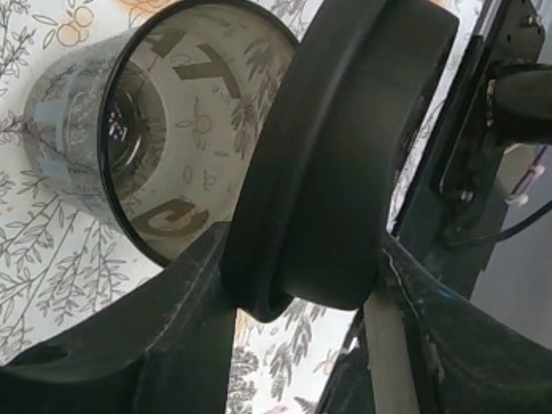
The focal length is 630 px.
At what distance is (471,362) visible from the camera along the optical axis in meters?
0.070

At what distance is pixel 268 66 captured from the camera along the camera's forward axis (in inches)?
8.70

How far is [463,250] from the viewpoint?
48.5 centimetres

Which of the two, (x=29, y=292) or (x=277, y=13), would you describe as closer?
(x=29, y=292)

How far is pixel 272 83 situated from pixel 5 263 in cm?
12.6

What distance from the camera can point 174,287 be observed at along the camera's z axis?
4.08 inches

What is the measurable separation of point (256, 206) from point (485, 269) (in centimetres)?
45.2

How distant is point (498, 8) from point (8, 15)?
0.385 metres

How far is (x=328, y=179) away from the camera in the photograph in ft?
0.358

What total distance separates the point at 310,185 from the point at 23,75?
0.176 meters

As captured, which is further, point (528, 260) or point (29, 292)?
point (528, 260)

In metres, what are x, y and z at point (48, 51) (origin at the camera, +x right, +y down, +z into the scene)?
(-0.090, -0.062, 0.248)

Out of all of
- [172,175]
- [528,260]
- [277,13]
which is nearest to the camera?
[172,175]

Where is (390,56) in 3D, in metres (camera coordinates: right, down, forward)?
(0.020, -0.027, 0.109)

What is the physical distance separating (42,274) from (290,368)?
0.164 metres

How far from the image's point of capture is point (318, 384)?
1.275ft

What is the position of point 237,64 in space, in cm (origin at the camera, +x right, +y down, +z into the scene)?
(-1.4, -5.3, 23.1)

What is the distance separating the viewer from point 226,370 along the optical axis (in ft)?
0.446

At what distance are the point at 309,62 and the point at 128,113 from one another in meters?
0.184

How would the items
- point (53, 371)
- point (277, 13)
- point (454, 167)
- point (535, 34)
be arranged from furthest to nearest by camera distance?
point (535, 34)
point (454, 167)
point (277, 13)
point (53, 371)

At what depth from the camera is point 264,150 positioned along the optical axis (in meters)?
0.105

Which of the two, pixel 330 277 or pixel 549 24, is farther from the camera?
pixel 549 24

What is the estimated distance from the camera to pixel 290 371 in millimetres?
369
